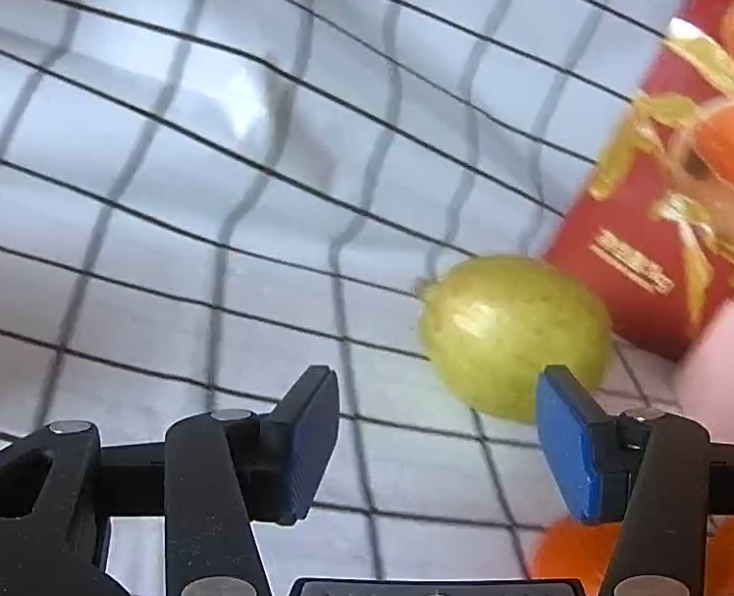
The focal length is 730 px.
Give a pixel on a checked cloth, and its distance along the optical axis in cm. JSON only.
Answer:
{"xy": [59, 106], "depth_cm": 24.0}

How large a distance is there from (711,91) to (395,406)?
0.642 feet

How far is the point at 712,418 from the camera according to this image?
0.950ft

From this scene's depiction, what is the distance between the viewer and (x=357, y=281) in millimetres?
300

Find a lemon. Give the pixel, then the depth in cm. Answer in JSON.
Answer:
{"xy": [515, 332], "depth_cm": 23.1}

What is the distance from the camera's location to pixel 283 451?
10.3 centimetres

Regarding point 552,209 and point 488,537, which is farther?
point 552,209

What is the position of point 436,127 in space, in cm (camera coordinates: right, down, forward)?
(3.1, -7.6, 32.0)

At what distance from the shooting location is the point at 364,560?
0.192 m

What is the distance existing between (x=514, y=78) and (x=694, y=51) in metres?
0.094

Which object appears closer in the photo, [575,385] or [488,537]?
[575,385]

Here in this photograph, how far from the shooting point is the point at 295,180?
283mm

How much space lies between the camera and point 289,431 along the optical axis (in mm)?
106

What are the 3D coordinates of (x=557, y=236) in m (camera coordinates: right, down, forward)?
(0.092, -0.029, 0.348)

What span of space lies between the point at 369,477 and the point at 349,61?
0.563 feet

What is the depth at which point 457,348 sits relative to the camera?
0.779 ft

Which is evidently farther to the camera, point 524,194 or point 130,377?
point 524,194

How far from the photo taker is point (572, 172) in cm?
37.2

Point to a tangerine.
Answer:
(569, 548)

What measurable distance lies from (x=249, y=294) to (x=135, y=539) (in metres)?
0.120
